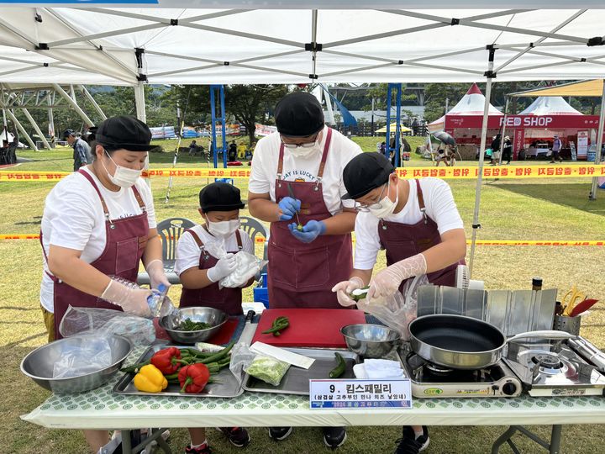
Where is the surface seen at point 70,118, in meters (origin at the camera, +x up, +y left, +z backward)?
(13.12, 28.02, -49.00)

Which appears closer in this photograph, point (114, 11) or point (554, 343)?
point (554, 343)

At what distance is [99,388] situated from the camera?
1.69 metres

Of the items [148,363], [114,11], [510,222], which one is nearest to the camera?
[148,363]

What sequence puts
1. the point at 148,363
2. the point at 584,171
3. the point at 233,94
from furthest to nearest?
the point at 233,94 > the point at 584,171 > the point at 148,363

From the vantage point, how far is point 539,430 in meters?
2.87

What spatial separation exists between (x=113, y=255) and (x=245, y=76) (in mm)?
3983

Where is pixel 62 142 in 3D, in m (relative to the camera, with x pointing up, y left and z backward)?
(9.13, 25.94, -43.94)

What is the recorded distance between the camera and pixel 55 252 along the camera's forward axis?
1.94m

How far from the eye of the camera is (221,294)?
2.75m

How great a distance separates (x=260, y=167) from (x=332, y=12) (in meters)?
2.04

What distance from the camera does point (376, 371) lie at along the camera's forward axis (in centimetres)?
164

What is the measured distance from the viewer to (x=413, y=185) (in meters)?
2.36

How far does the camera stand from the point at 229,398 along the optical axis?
1.61 metres

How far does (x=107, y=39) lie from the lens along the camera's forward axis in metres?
4.16

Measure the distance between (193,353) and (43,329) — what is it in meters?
3.46

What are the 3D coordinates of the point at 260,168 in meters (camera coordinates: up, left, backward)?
(0.40, 0.29, -2.81)

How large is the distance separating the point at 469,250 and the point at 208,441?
19.1ft

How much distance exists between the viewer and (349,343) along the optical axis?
1.86 metres

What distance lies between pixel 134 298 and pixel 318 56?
3.85 m

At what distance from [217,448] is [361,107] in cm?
7047

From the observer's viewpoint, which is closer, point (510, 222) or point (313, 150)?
point (313, 150)

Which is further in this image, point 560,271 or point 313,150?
point 560,271
